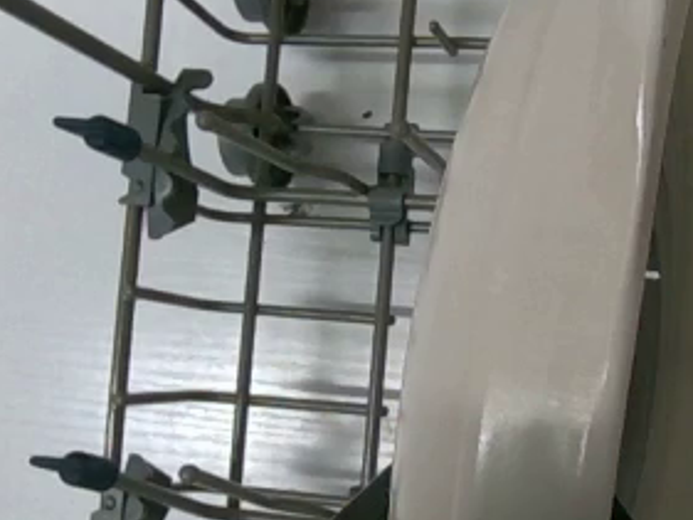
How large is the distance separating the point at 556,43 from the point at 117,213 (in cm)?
29.4

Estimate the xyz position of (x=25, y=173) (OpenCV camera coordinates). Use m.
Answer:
(-0.116, -0.031, 0.391)

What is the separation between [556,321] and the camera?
89 mm

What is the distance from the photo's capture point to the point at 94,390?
0.37 m

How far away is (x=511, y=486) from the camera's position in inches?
3.44

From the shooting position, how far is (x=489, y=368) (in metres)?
0.09

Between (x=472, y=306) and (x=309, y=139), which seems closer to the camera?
(x=472, y=306)

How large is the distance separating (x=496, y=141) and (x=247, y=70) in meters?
0.27

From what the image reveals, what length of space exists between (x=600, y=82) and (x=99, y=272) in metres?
0.30

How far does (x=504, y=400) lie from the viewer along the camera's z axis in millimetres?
90

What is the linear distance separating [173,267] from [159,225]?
8.3 cm

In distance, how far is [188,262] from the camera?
1.197ft

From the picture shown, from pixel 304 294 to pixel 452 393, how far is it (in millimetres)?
256

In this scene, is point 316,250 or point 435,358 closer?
point 435,358

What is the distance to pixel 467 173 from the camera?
10.2 cm

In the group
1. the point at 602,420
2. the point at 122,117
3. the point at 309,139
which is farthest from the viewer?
the point at 122,117

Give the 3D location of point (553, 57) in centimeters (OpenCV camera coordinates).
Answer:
(2.2, -2.1, 10.1)

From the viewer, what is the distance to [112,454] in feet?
0.91

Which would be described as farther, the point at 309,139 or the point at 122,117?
the point at 122,117

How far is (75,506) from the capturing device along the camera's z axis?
0.37m

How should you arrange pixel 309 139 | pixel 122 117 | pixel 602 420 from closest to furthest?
pixel 602 420 < pixel 309 139 < pixel 122 117

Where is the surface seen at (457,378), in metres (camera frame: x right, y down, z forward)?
(0.011, 0.011, 0.094)

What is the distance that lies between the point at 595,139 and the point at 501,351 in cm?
2.3
